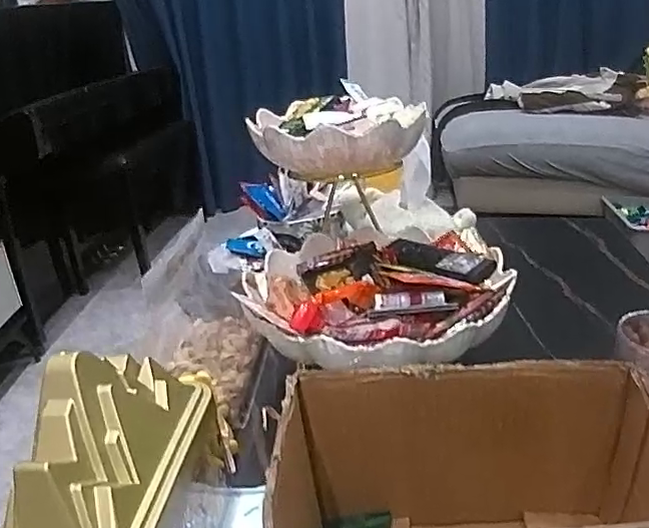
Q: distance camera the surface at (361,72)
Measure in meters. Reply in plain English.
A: The camera is 2.54 metres from the surface at (361,72).
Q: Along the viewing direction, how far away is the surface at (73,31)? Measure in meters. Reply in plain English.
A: I'd say 2.23 metres.
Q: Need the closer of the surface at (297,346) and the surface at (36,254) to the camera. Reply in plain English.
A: The surface at (297,346) is closer.
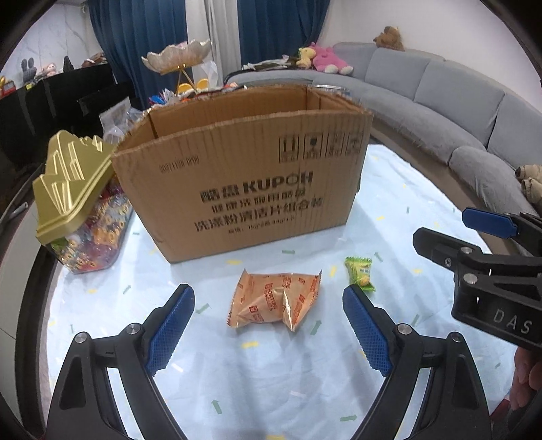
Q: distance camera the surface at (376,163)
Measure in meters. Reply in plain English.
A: The camera is 0.36 metres from the surface at (376,163).
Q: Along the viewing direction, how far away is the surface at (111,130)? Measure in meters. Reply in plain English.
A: I'd say 0.33 metres.
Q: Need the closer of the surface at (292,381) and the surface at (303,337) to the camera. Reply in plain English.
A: The surface at (292,381) is closer.
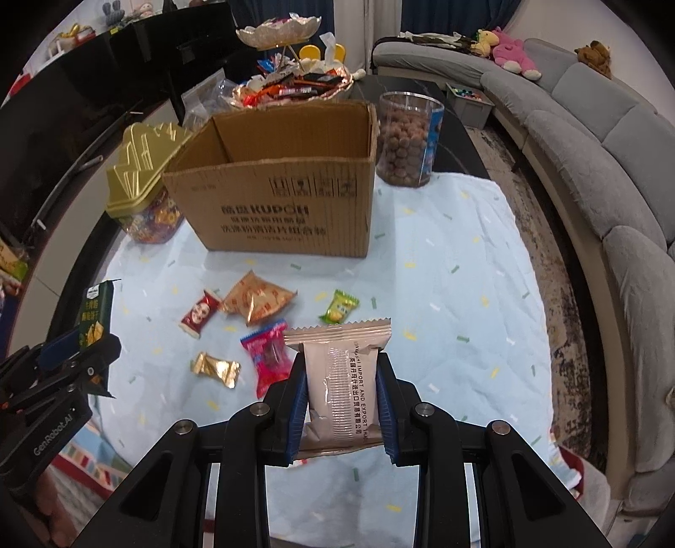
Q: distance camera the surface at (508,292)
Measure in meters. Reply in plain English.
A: The camera is 0.29 metres from the surface at (508,292).
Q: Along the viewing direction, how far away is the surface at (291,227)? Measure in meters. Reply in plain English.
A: I'd say 0.28 metres.
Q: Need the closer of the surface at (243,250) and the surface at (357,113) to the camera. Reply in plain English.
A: The surface at (357,113) is closer.
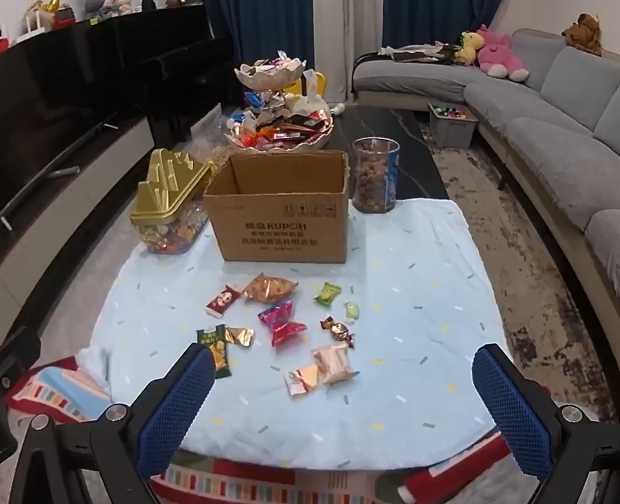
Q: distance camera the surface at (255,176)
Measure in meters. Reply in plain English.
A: The camera is 0.62 metres from the surface at (255,176).
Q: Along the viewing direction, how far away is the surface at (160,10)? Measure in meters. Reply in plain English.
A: I'd say 1.61 metres.
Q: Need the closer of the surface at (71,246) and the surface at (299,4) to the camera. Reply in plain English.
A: The surface at (71,246) is closer.
